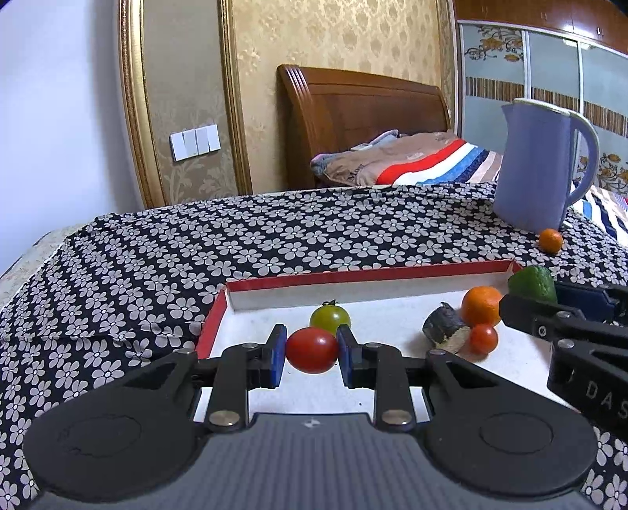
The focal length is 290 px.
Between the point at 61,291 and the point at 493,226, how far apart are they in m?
0.72

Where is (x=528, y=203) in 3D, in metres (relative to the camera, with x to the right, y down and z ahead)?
(0.380, -0.101, 0.401)

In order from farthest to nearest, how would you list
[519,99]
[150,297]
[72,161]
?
[72,161] > [519,99] > [150,297]

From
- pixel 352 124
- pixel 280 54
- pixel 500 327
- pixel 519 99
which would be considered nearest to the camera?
pixel 500 327

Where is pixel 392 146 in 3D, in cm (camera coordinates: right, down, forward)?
(39.4, -55.5, 130.8)

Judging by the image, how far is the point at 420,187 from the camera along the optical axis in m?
0.58

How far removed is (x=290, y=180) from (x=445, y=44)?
230.5 cm

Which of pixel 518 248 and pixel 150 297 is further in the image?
pixel 518 248

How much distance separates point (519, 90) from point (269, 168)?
310.7 centimetres

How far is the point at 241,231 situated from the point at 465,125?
3485 millimetres

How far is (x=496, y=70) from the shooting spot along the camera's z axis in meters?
2.30

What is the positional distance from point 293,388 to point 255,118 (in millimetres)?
1080

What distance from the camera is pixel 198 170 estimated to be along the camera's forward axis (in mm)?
909

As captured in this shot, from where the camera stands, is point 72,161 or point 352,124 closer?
point 72,161

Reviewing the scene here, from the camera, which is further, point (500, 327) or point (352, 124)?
point (352, 124)

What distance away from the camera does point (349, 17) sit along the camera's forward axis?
1.18m

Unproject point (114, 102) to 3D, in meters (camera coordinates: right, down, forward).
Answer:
(-0.620, -0.500, 0.672)

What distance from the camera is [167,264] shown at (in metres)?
0.38

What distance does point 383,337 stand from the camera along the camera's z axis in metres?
0.25

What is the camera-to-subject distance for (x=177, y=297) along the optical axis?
0.31m

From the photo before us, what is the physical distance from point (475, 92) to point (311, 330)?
12.228ft

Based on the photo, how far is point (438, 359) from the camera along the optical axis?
8.6cm

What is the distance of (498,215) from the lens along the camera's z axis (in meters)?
0.47
